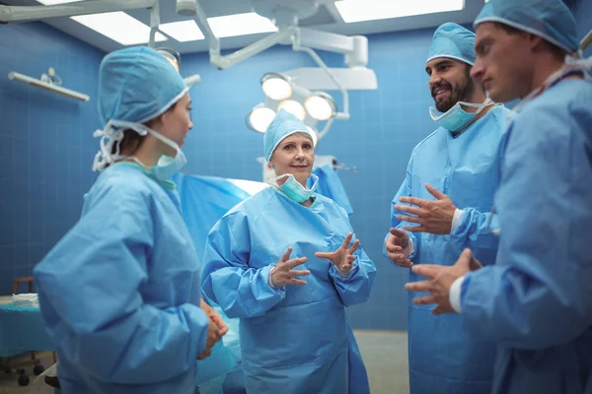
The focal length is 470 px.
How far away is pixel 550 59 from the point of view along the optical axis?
3.32 feet

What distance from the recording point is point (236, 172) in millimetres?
4742

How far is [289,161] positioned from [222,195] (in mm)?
789

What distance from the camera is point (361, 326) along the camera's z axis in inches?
173

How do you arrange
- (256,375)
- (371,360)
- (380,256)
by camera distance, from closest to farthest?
(256,375) → (371,360) → (380,256)

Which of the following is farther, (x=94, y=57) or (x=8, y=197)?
(x=94, y=57)

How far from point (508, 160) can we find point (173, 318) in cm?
80

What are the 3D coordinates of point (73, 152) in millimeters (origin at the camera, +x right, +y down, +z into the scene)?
(-2057, -415, 4312)

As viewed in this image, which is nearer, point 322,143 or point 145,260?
point 145,260

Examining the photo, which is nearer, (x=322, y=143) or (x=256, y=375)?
(x=256, y=375)

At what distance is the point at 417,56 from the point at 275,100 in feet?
6.15

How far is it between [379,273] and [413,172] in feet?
9.07

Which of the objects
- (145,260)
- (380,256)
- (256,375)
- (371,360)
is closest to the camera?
(145,260)

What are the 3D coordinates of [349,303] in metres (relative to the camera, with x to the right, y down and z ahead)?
(0.20, 0.39, 1.71)

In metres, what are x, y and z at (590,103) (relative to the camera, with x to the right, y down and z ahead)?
(0.58, -0.18, 0.91)

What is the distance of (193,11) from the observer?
6.91ft

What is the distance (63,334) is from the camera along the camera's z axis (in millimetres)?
1061

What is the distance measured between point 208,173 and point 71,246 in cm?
388

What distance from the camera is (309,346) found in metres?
1.61

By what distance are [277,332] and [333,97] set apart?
3264 mm

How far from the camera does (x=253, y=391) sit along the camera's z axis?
164 centimetres

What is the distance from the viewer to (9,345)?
227 cm

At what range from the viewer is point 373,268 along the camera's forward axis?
5.97 ft
